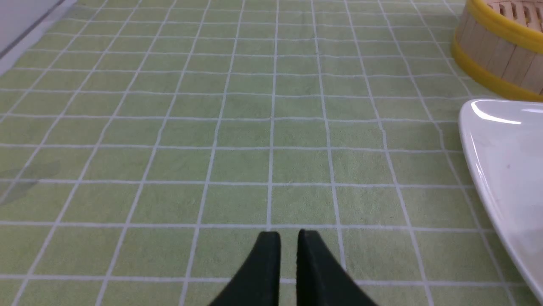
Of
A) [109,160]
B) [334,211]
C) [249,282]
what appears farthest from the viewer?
[109,160]

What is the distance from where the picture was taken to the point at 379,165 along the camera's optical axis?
1.014ft

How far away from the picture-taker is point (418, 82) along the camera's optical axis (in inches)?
15.76

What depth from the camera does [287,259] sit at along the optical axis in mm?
245

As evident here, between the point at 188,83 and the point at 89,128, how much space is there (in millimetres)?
106

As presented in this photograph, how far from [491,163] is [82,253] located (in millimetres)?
303

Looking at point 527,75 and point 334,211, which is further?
point 527,75

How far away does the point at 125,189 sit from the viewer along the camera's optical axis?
0.288 m

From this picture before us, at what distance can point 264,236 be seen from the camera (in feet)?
0.361

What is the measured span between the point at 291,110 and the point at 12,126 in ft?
0.820

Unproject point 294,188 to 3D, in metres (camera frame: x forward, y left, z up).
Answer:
(0.290, -0.015, -0.023)

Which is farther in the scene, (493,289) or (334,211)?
(334,211)

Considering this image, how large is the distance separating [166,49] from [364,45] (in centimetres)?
23.4

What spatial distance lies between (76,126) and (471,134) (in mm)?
337

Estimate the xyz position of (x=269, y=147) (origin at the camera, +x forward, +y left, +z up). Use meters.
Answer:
(0.324, 0.004, 0.009)

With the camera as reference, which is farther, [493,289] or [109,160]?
[109,160]

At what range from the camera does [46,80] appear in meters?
0.396

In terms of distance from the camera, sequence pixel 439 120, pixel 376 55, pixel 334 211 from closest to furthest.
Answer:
pixel 334 211 → pixel 439 120 → pixel 376 55

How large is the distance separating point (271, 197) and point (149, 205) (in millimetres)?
88

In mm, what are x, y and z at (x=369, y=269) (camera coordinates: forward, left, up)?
(240, -60, -69)

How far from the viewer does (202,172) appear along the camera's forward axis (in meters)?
0.301

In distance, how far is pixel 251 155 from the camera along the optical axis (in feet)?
1.038

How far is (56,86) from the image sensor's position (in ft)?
1.273
